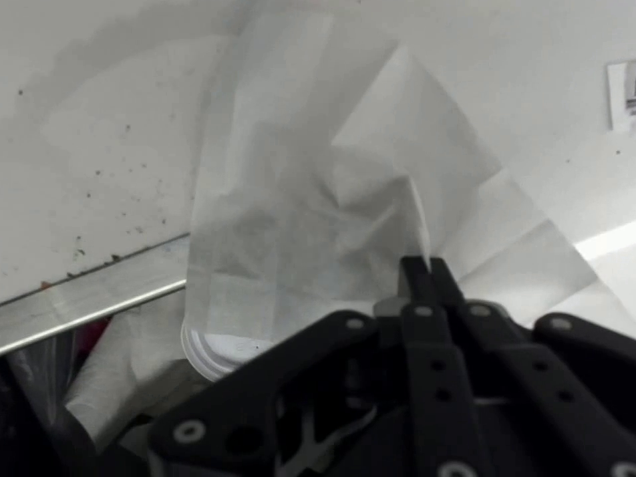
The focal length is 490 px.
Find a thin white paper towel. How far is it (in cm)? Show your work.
Position in the image: (351, 177)
Endpoints: (199, 165), (533, 204)
Size in pixels = √((533 − 199)² + (204 − 165)²) = 336 px
True size ≈ 12.1 cm
Depth = focal length × true size / size in pixels = 490 × 12.1 / 336 = 17.6 cm
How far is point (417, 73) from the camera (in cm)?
17.9
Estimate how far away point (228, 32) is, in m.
0.174
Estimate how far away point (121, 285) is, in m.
0.185
